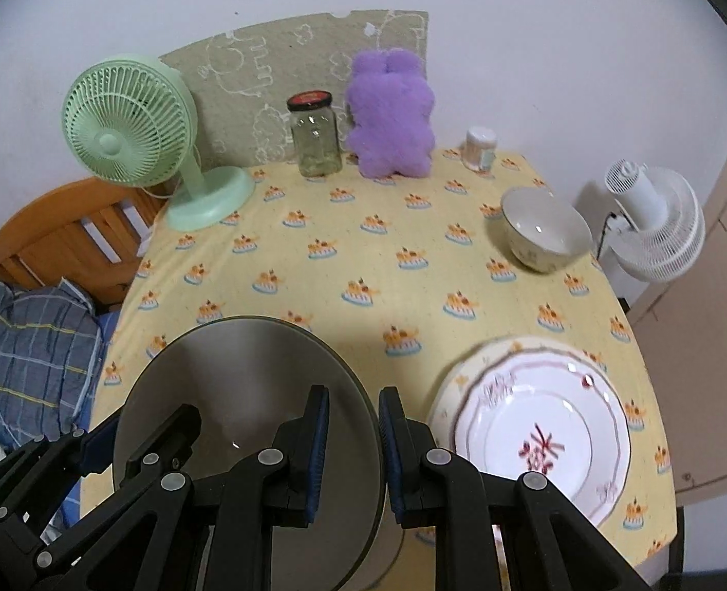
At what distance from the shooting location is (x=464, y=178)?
497 millimetres

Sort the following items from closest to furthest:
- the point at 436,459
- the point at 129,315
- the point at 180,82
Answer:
the point at 436,459 < the point at 180,82 < the point at 129,315

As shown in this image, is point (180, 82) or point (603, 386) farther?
point (180, 82)

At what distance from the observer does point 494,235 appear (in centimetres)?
41.0

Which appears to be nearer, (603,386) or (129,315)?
(603,386)

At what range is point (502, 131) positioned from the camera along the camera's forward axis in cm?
53.3

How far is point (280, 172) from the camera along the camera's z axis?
0.530 m

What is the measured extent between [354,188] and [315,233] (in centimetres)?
11.4

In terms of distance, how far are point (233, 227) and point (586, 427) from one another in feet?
1.704

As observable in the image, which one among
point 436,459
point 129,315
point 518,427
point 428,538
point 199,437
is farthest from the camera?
point 129,315

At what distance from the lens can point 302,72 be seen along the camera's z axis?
43.3 centimetres

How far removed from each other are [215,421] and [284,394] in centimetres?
4.1

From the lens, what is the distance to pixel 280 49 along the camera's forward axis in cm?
39.2

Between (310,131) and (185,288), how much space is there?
11.58 inches

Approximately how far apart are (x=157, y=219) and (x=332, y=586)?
27.24 inches

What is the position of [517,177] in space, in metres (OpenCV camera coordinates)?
(0.281, -0.218, 0.502)

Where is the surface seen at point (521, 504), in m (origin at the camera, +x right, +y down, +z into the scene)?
(0.039, 0.049, 0.057)

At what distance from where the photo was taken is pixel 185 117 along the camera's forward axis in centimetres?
29.4

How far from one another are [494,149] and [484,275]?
26.4cm

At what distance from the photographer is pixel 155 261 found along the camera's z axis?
41.8 cm

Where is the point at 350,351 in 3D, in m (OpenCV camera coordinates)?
(-0.013, 0.057, 0.318)

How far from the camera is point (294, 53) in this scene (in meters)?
0.402

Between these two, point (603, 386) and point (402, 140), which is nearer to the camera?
point (603, 386)
